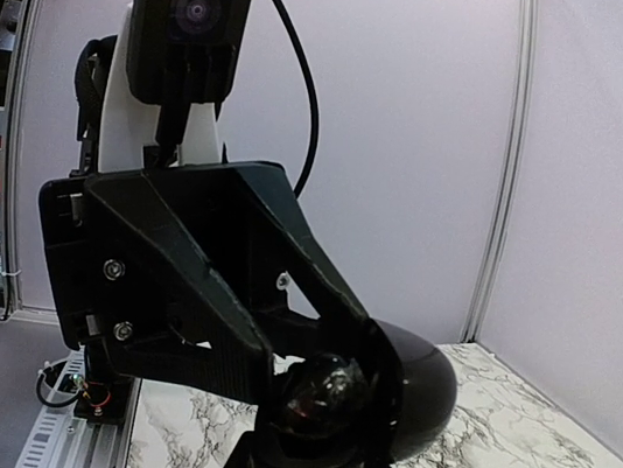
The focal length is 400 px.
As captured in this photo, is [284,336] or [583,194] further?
[583,194]

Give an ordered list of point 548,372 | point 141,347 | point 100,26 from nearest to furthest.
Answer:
1. point 141,347
2. point 100,26
3. point 548,372

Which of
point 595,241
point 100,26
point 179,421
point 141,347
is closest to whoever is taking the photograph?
point 141,347

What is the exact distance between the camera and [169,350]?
0.109m

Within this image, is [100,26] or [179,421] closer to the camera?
[179,421]

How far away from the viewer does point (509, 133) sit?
86.4cm

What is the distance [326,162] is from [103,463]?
2.027 feet

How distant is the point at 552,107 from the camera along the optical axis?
0.749 m

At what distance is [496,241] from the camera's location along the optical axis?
89.3 cm

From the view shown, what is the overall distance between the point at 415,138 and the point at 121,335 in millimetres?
770

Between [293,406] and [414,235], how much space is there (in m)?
0.811

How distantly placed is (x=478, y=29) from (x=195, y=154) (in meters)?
0.879

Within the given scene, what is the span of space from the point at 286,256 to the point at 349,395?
2.17 inches

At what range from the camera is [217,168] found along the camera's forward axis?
0.140 m

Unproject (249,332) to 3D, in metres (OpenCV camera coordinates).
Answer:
(-0.013, 0.020, 0.081)

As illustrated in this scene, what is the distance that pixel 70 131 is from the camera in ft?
1.999

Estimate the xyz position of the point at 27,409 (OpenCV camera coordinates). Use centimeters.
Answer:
(-36.9, 22.6, 39.7)

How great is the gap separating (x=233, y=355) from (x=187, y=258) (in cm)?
2.8

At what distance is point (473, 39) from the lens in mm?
786

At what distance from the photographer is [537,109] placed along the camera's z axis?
2.611ft

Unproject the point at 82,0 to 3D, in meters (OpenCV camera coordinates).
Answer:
(-0.409, -0.424, 0.558)

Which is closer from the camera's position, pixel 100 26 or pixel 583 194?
pixel 100 26

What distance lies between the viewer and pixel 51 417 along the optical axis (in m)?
0.399
